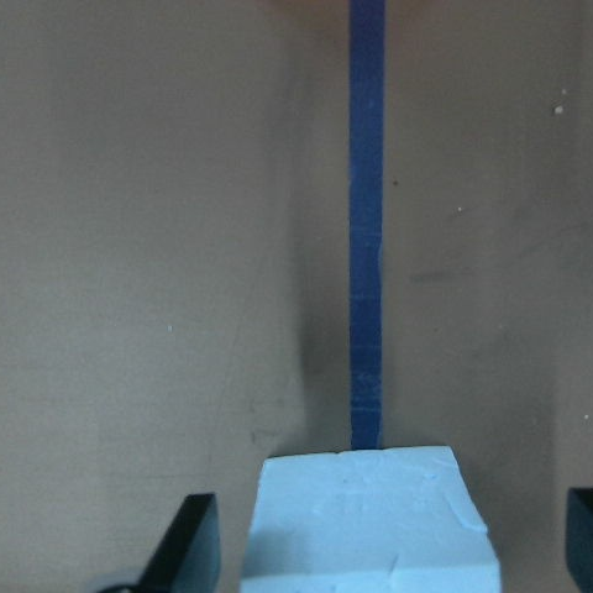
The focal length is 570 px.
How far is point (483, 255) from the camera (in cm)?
17.3
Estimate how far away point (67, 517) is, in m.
0.19
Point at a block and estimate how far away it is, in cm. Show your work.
Location: (352, 521)
Edge pixels: (253, 520), (482, 520)
Size in pixels = 482 - 253 = 229 px
Actual size: about 5.9 cm
Distance from the camera = focal length * actual size / size in pixels = 570 * 5.9 / 229 = 14.7 cm
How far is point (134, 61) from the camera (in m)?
0.16
